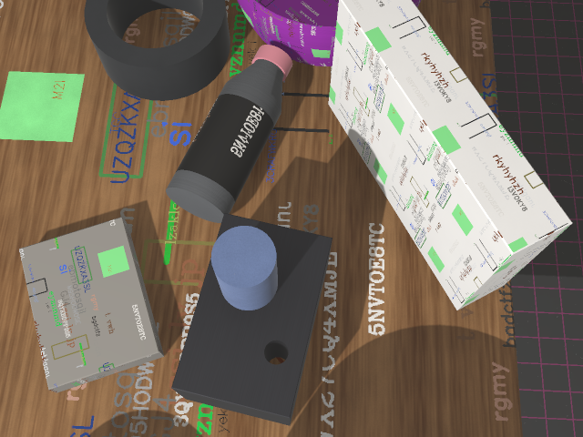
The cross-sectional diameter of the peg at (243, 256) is 37 mm.
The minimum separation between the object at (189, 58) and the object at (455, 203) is 95 mm.
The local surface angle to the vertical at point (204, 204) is 1 degree.
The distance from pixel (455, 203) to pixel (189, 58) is 235 mm.
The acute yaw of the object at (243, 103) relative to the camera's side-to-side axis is 66 degrees.
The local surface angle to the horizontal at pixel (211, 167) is 11 degrees.
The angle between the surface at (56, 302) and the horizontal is 0 degrees.
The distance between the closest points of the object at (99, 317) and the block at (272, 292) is 24 mm.
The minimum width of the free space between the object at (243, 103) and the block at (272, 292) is 11 mm.
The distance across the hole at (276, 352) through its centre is 15 mm.
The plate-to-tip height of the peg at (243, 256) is 54 mm.
